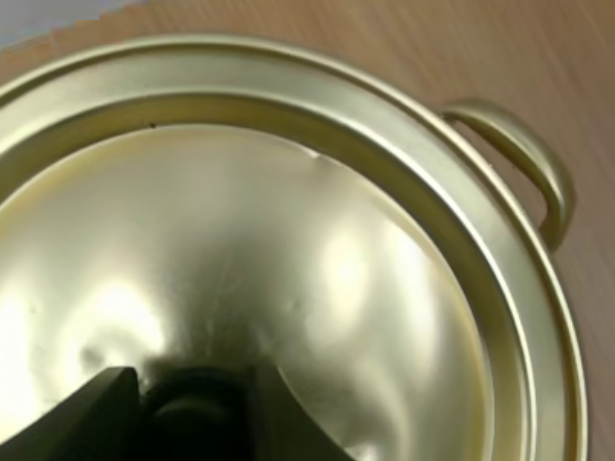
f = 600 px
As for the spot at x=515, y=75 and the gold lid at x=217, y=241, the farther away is the spot at x=515, y=75.
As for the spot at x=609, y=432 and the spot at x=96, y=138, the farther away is the spot at x=609, y=432.
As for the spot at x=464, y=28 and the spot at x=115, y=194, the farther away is the spot at x=464, y=28.
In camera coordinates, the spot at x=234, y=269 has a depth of 14.8 cm.
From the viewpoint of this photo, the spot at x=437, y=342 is 14.9 cm away.
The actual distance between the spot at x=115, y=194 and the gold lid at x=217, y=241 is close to 2.9 cm.
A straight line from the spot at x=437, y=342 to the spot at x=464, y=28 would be 17.2 cm long.
